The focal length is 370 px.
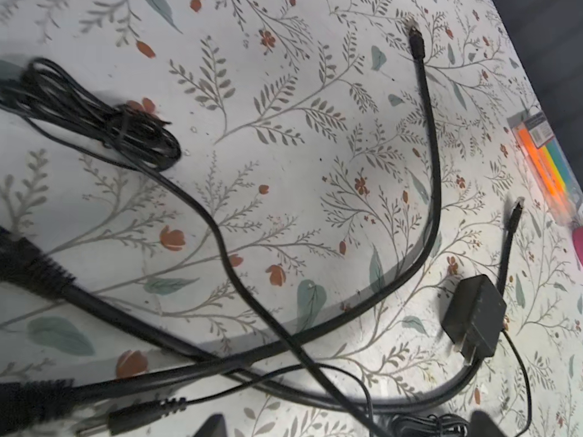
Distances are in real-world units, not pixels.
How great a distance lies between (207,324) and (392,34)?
12.16 inches

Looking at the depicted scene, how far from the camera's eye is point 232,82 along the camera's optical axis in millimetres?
234

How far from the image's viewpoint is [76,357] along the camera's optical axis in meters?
0.155

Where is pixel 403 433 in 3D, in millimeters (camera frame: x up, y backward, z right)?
(-115, -208, 65)

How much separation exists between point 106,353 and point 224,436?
0.085m

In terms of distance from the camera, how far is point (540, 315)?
1.156 feet

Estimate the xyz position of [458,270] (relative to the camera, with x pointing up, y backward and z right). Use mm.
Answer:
(-41, -299, 142)

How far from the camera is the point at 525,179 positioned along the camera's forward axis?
17.04 inches

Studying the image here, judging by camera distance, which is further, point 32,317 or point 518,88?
point 518,88

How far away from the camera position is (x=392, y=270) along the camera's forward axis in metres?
0.258

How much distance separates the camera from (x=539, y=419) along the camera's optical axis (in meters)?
0.297

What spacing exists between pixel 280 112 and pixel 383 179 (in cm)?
9.2

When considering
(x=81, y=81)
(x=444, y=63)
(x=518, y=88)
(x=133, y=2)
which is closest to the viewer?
(x=81, y=81)

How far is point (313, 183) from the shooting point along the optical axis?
24.4cm

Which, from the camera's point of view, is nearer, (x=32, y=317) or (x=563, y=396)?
(x=32, y=317)

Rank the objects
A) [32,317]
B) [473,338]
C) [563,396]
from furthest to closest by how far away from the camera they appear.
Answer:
[563,396] → [473,338] → [32,317]

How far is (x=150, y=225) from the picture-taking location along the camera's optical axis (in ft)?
0.603

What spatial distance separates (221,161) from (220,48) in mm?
72

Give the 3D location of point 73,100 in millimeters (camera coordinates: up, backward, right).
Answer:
(49, -181, -93)

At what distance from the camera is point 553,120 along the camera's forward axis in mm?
577

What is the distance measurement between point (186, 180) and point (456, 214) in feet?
0.780

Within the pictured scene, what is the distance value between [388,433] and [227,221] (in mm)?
146

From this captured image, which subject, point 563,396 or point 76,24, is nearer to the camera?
point 76,24
